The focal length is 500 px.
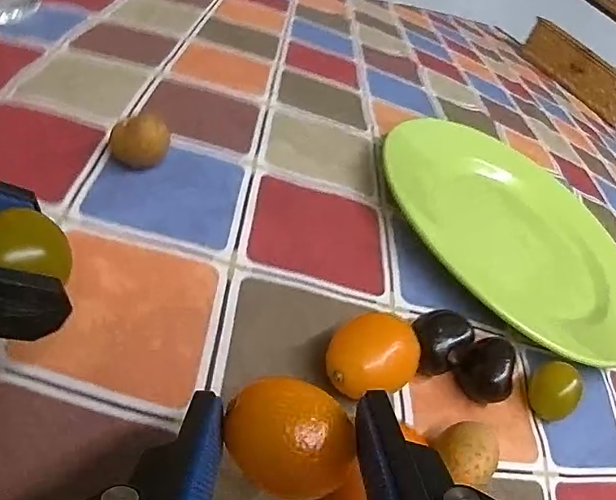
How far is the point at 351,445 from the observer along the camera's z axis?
0.112m

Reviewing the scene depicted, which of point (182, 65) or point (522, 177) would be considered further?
point (522, 177)

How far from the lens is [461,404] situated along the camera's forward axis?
20.1cm

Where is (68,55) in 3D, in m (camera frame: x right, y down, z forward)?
(-0.157, -0.131, 0.288)

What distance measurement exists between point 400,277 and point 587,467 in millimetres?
137

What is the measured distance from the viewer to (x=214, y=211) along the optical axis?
0.229 m

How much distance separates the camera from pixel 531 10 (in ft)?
5.707

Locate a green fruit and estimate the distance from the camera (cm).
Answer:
[554,388], 20.5 cm

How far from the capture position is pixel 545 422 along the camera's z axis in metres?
0.212

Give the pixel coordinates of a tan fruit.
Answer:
[469,450]

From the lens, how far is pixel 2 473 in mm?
115

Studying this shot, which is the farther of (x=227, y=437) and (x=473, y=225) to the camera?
(x=473, y=225)

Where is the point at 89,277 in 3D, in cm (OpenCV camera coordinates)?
(-8.3, 1.0, 17.8)

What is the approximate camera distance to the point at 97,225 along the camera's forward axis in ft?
0.648

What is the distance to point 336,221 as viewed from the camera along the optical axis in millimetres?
258

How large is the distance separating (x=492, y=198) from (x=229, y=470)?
0.272m

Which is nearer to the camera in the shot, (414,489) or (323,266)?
(414,489)

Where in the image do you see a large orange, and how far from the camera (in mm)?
(290, 437), 108 mm

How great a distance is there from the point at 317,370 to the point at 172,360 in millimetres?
55

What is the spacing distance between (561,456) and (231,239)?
0.185 metres
